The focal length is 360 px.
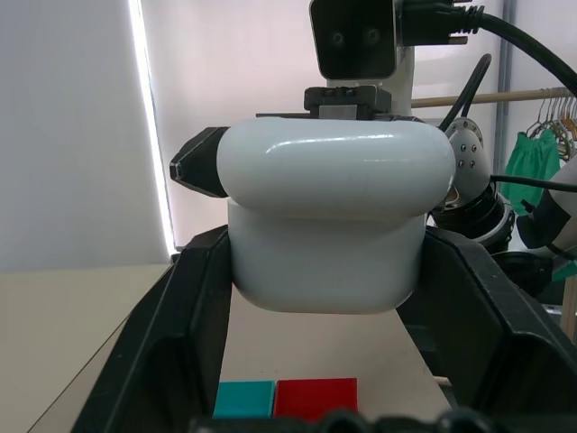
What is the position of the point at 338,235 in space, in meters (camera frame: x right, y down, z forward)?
(0.012, 0.004, 0.087)

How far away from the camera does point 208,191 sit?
121mm

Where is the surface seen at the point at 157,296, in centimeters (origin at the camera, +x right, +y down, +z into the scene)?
(-2.5, 1.5, 6.7)

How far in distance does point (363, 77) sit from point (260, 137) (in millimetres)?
98

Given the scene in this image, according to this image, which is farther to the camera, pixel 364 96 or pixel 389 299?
pixel 364 96

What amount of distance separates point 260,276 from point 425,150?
0.049 meters

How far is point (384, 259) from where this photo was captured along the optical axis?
3.45 inches

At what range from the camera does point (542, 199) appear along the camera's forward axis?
12.17 inches

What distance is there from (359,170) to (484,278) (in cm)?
3.2

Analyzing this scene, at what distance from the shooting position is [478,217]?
0.289 metres

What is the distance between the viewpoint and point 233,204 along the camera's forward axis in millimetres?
86

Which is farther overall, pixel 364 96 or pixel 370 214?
pixel 364 96

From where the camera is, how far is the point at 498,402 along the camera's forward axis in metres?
0.065

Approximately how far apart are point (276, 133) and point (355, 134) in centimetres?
1.7

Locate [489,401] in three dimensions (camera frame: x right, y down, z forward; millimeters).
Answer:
(37, 34, 66)

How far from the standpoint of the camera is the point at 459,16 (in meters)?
0.146

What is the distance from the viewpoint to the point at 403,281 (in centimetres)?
8.9

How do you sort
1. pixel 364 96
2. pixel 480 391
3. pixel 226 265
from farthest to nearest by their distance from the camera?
1. pixel 364 96
2. pixel 226 265
3. pixel 480 391

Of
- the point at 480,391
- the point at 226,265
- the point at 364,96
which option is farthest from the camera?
the point at 364,96

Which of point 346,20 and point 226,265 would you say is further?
point 346,20

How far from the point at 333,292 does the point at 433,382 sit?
0.988 feet

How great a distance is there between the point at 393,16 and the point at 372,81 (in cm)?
2.6

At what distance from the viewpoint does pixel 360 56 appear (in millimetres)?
150
